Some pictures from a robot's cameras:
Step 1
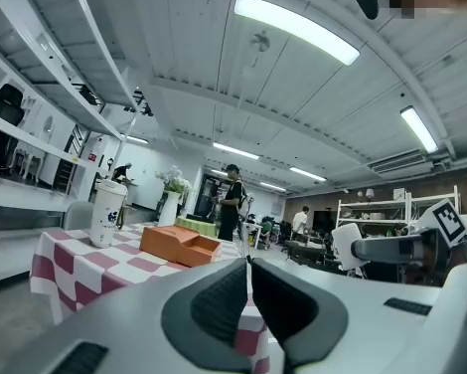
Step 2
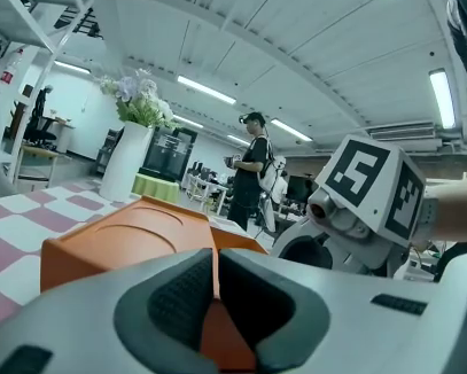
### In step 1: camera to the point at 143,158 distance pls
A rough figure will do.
4.8 meters

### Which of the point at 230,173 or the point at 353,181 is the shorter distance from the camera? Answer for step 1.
the point at 230,173

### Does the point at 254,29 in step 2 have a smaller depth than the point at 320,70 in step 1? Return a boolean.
false

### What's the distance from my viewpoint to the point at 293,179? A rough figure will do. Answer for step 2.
4.7 meters

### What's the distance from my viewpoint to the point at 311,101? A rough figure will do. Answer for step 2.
3.0 meters

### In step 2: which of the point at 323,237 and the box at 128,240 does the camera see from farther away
the point at 323,237

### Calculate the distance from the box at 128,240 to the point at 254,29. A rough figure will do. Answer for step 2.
2.6 meters

